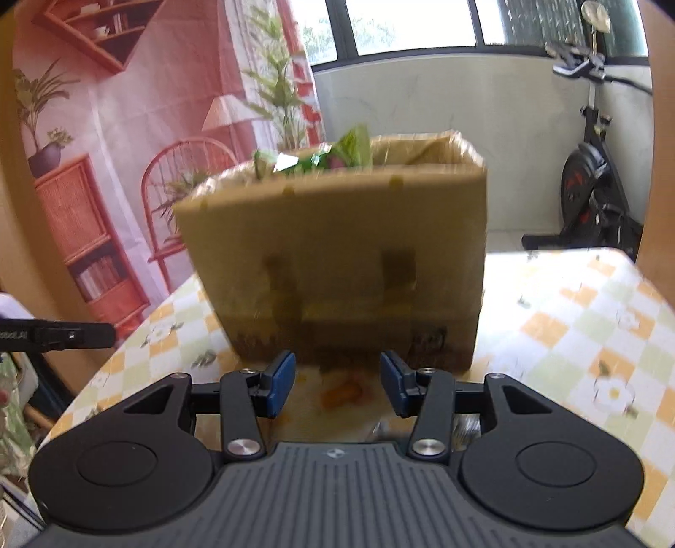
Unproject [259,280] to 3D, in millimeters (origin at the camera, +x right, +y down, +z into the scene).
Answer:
(-79, 4, 320)

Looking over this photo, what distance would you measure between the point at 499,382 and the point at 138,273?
1.235 m

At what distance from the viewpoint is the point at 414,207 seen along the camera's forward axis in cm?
24.6

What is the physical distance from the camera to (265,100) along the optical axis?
1257 mm

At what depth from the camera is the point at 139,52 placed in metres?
0.782

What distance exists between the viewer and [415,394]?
3.59 inches

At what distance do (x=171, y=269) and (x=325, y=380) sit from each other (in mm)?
1011

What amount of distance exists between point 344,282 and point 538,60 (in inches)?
73.55

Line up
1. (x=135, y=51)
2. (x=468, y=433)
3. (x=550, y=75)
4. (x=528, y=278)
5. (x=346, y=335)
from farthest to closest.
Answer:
(x=550, y=75) > (x=135, y=51) > (x=528, y=278) > (x=346, y=335) > (x=468, y=433)

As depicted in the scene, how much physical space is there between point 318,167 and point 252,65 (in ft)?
3.917

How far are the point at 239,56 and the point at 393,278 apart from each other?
1356mm

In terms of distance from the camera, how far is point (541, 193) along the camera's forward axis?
5.118 feet

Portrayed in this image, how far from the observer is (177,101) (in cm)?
97.4

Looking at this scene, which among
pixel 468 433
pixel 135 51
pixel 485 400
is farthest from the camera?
pixel 135 51

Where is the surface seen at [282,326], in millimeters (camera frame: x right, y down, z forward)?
(-59, 56, 346)

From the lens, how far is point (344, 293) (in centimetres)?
30.2

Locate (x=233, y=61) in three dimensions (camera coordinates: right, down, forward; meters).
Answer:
(-0.444, -0.941, 1.083)

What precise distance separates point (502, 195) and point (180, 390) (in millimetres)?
1975

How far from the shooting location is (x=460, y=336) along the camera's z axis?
0.307 metres

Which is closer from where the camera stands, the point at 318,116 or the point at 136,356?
the point at 136,356

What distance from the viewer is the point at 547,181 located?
1506mm

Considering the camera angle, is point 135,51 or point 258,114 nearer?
point 135,51

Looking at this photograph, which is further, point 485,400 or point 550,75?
point 550,75
